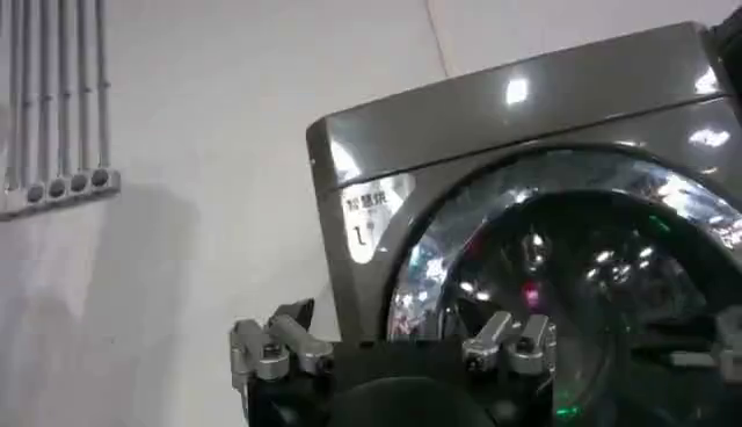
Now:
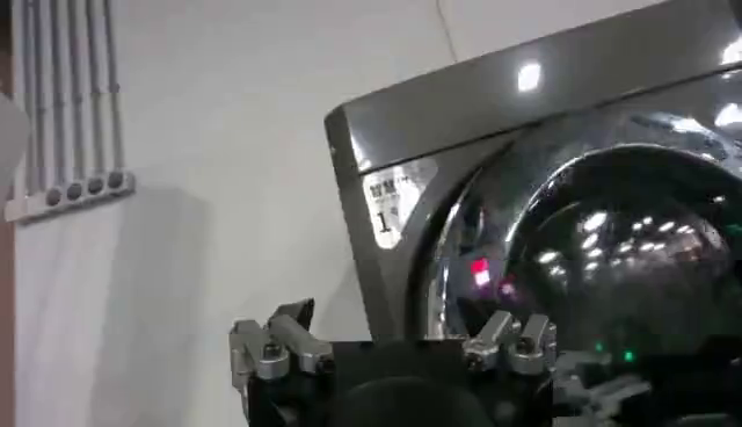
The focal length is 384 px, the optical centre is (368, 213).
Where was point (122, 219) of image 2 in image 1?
[105, 219]
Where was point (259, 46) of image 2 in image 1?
[251, 50]
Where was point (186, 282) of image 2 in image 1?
[167, 284]
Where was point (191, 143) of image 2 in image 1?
[179, 144]
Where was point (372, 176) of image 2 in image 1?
[350, 190]
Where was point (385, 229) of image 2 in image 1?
[360, 242]
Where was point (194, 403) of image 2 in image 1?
[170, 407]
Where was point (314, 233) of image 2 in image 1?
[299, 239]
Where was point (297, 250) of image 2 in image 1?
[281, 255]
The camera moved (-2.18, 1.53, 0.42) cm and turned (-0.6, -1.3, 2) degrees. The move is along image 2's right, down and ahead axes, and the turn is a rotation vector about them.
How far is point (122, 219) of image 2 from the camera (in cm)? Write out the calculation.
In image 1: (105, 219)
Lens distortion: small
With the camera's turn undone = (105, 219) rotated by (0.6, 1.3, -2) degrees = (118, 224)
Parallax in y = 224 - 219 = 5 px, too small to triangulate
Depth by eye ≈ 153.3 cm
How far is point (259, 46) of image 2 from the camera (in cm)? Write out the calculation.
In image 1: (251, 50)
Lens distortion: small
With the camera's turn undone = (251, 50) rotated by (0.6, 1.3, -2) degrees = (254, 50)
Parallax in x = 254 - 259 = -5 px, too small to triangulate
Depth by eye ≈ 160.7 cm
